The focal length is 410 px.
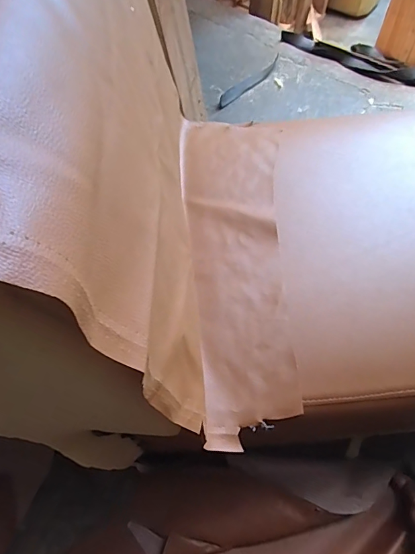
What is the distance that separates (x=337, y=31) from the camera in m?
1.27

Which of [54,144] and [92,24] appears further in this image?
[92,24]

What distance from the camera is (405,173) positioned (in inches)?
16.95

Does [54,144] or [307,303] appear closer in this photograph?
[54,144]

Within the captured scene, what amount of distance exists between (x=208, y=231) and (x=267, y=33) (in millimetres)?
828

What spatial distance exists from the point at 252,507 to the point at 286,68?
897 mm

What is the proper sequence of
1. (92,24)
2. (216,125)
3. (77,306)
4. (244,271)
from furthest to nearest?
(216,125), (244,271), (92,24), (77,306)

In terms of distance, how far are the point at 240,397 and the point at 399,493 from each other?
12.06 inches

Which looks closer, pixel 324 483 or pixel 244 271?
pixel 244 271

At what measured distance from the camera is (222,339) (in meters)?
0.36

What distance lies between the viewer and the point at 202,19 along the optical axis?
3.526ft

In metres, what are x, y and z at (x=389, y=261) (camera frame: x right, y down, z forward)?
(0.167, -0.014, 0.378)

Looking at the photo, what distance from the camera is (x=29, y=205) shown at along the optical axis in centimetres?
13.3

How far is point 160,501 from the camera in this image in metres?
0.53

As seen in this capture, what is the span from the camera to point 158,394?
24.1 centimetres

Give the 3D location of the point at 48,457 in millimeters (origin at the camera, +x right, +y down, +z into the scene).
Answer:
(-218, 246, 564)

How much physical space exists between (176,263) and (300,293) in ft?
0.44

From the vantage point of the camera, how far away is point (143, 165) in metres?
0.25

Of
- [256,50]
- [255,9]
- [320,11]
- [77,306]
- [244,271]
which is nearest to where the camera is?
[77,306]

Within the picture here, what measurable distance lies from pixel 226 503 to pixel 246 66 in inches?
35.02

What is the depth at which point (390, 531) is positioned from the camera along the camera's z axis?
484mm

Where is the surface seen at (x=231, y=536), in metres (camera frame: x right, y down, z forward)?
(0.029, 0.315, 0.502)
